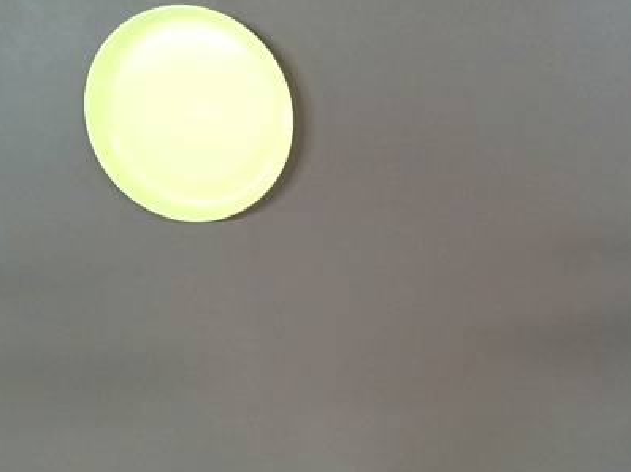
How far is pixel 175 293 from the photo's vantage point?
2.026ft

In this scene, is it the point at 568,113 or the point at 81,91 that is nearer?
the point at 568,113

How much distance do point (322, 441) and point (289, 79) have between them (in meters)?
0.36

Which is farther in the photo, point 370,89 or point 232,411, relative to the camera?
point 232,411

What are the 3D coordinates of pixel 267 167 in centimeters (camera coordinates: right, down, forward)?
(-4.2, -6.2, 56.8)

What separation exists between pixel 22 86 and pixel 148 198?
0.15 metres

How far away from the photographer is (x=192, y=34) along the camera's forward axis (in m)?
0.55

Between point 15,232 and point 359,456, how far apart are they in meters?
0.41

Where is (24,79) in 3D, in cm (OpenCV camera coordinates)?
(-26.0, -14.0, 58.9)

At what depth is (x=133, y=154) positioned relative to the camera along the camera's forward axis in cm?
58.2

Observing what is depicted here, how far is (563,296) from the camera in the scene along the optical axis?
0.57 meters

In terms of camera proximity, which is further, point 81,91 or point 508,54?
point 81,91

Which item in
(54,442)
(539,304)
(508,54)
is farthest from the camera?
(54,442)

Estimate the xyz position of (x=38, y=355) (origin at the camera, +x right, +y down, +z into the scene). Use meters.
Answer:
(-0.282, 0.124, 0.651)

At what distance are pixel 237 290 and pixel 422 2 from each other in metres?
0.31

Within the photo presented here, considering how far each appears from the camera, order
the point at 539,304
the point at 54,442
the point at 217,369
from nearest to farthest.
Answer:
1. the point at 539,304
2. the point at 217,369
3. the point at 54,442

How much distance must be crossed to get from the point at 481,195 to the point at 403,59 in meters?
0.14

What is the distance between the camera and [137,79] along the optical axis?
568mm

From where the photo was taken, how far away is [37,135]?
1.966 feet

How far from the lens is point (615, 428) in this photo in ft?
1.94

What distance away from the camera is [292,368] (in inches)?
24.41

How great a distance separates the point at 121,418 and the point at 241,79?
1.221 ft

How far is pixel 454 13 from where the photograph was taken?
52.8 cm
